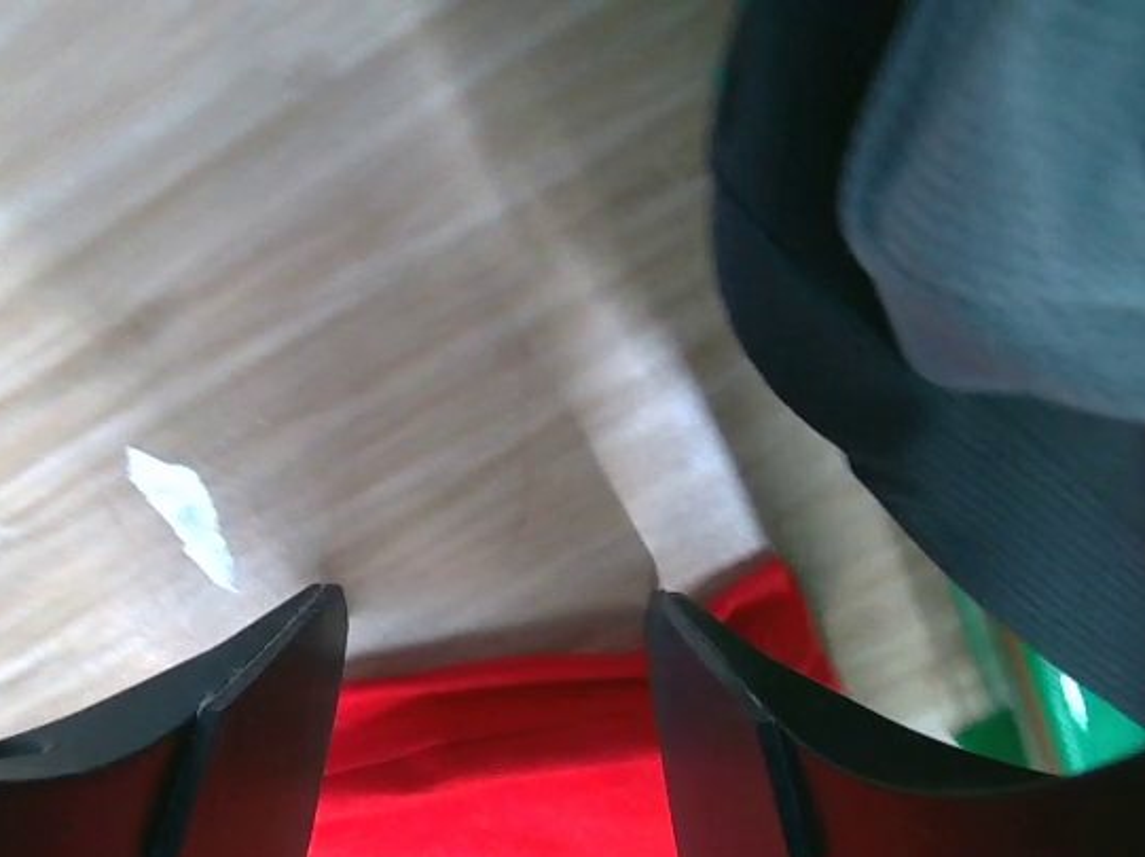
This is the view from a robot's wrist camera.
Input: I'm curious how long the small white scrap at (174,491) is.
Output: 1.0 inches end to end.
Input: What is the depth value of the small white scrap at (174,491)?
Output: 5.6 inches, roughly.
